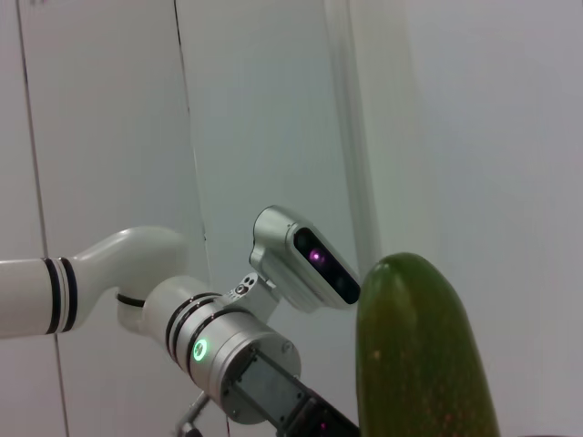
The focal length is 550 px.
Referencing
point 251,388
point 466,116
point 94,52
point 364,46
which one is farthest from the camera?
point 94,52

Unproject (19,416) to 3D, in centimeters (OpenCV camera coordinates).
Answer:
(-68.6, 48.5, 137.1)

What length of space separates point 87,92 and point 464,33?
1.00 metres

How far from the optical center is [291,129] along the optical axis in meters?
1.36

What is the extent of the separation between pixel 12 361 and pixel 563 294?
1.29 metres

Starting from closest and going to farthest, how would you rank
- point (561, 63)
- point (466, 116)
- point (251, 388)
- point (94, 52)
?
1. point (251, 388)
2. point (561, 63)
3. point (466, 116)
4. point (94, 52)

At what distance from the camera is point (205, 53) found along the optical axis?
53.51 inches

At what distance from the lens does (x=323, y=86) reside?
1.35m

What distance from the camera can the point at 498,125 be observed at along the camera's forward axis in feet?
2.18

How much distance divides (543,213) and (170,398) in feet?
3.53

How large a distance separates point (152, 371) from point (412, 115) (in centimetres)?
91.0

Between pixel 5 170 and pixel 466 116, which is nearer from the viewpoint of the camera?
pixel 466 116

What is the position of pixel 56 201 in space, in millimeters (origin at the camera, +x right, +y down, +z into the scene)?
(-599, -46, 1384)

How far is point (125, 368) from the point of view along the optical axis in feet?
4.53

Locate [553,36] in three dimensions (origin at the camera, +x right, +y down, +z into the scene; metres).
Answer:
(0.253, -0.182, 0.551)

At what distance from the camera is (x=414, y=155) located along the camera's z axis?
3.049ft

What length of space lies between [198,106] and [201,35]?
0.559 feet

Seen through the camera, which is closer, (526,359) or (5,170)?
(526,359)

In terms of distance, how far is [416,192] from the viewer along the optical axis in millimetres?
944

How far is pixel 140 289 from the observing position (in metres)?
0.47

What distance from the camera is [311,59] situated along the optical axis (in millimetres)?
1342

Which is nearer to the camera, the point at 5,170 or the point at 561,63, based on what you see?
the point at 561,63

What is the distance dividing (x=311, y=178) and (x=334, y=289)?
98.0 centimetres
